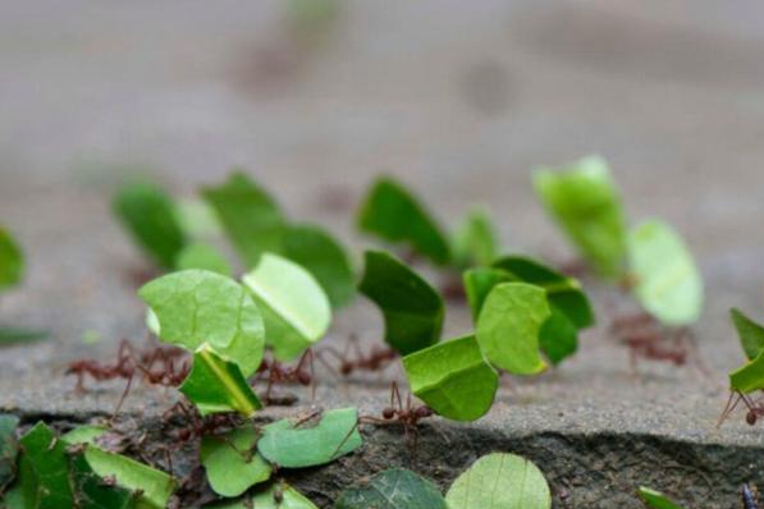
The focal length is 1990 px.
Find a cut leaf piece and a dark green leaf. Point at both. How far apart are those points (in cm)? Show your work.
Cut leaf piece: at (207, 315), depth: about 25.1 cm
Dark green leaf: at (399, 503), depth: about 24.1 cm
Gap across the image: about 3.3 cm
Depth gap = 25.1 - 24.1 = 1.0 cm
Distance = sqrt(gap across the image^2 + depth gap^2) = sqrt(3.3^2 + 1.0^2) = 3.4 cm
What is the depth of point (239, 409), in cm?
24.4
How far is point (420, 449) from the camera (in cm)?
24.6
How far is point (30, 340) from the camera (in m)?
0.30
